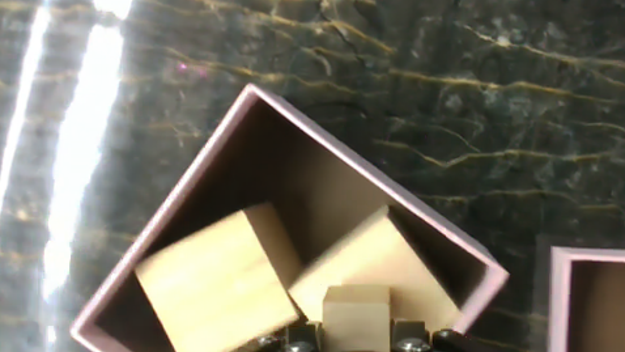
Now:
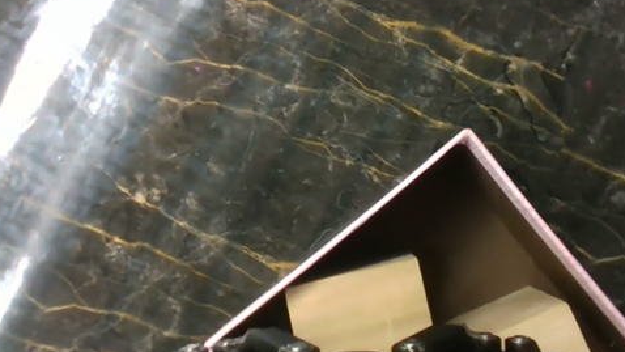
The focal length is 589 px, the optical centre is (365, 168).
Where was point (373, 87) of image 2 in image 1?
[200, 58]
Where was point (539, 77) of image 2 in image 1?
[352, 7]
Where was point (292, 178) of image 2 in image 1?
[150, 163]
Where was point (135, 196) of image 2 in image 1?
[17, 214]
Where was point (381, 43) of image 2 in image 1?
[195, 15]
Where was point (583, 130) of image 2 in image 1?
[406, 46]
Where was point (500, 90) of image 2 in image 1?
[319, 30]
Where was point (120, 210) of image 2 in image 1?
[10, 228]
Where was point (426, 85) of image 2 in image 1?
[249, 44]
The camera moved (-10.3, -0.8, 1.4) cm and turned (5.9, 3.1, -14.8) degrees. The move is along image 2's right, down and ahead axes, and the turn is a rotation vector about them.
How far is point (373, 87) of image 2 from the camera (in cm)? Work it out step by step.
In image 1: (200, 58)
Lens distortion: small
With the camera's turn undone = (200, 58) rotated by (-5.9, -3.1, 14.8) degrees = (195, 76)
Disparity in x = 195 - 373 = -178 px
Pixels from centre = 195 - 365 = -170 px
Depth = (focal length × move right - pixels from centre × move ahead) / disparity = (589 × (-10.3) - (-170) × 1.4) / (-178) = (-6066.7 - (-238)) / (-178) = -5828.7 / (-178) = 32.7 cm
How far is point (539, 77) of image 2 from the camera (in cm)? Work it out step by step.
In image 1: (352, 7)
Lens distortion: small
With the camera's turn undone = (352, 7) rotated by (-5.9, -3.1, 14.8) degrees = (354, 68)
Disparity in x = 354 - 539 = -185 px
Pixels from centre = 354 - 365 = -11 px
Depth = (focal length × move right - pixels from centre × move ahead) / disparity = (589 × (-10.3) - (-11) × 1.4) / (-185) = (-6066.7 - (-15.4)) / (-185) = -6051.3 / (-185) = 32.7 cm
